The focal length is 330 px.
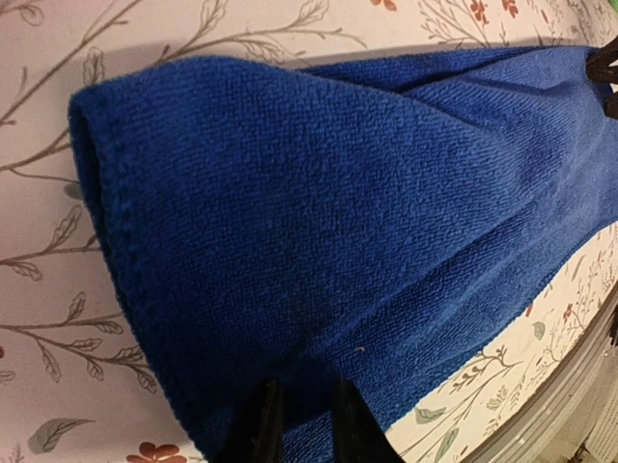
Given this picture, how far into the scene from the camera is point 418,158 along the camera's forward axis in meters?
0.092

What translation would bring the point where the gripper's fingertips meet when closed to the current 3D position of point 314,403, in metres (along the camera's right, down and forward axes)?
(0.002, 0.005, 0.002)

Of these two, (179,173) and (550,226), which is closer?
(179,173)

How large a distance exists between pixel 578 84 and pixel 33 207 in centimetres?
27.2

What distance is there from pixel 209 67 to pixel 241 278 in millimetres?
53

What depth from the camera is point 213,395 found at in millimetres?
84

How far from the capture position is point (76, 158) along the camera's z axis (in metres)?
0.063

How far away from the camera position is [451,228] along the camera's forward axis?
0.101 meters

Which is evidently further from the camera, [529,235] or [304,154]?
[529,235]

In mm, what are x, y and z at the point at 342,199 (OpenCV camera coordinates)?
(10, -7, 87)

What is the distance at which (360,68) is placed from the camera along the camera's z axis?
9.1cm

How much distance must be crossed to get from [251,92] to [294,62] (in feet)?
0.065

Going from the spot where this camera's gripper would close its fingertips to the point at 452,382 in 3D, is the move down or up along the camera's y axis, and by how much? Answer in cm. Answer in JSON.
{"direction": "down", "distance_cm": 2.6}

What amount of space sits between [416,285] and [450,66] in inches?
3.17

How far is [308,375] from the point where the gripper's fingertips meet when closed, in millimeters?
6

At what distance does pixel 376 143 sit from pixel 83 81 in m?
0.079

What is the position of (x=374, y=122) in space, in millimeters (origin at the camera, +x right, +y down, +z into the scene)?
(19, -29, 86)

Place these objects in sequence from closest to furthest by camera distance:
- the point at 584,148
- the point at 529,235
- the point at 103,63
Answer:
the point at 103,63
the point at 529,235
the point at 584,148

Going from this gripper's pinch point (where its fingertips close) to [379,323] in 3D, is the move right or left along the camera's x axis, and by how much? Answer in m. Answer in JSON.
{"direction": "right", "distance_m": 0.023}

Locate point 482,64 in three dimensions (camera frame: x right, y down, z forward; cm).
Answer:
(7.3, -6.8, 11.2)

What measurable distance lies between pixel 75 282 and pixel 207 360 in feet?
0.134

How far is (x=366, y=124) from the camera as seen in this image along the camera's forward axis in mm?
85

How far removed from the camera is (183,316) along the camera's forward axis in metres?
0.077

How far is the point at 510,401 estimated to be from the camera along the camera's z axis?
18.2 centimetres

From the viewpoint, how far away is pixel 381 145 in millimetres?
88

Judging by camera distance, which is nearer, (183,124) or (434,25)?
(183,124)

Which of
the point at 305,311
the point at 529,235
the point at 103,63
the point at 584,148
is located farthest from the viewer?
the point at 584,148
